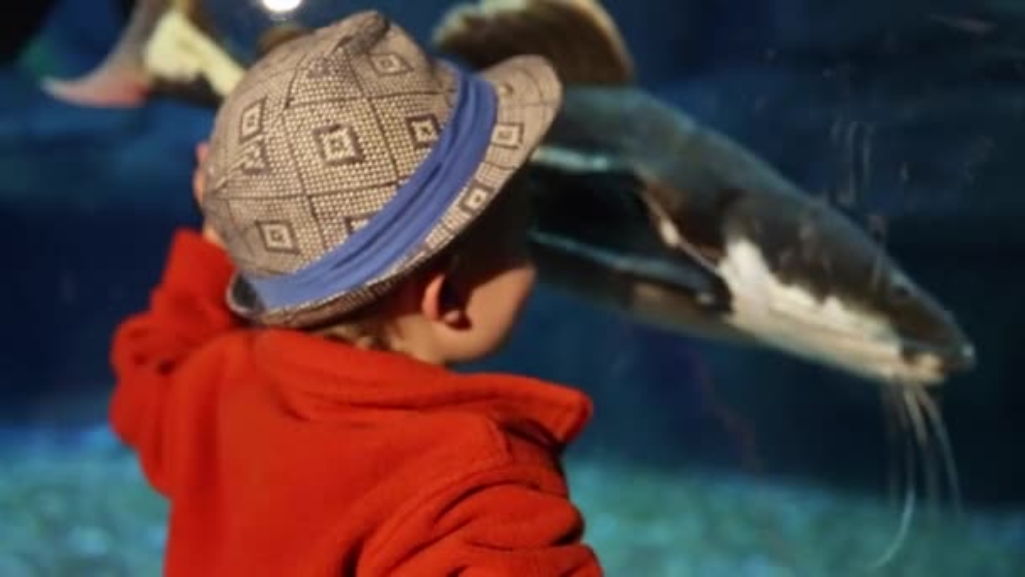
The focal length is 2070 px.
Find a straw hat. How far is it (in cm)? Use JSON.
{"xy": [361, 162], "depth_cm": 128.1}
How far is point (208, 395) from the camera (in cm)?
144.4
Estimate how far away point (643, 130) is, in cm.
161.7
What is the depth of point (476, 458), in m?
1.247
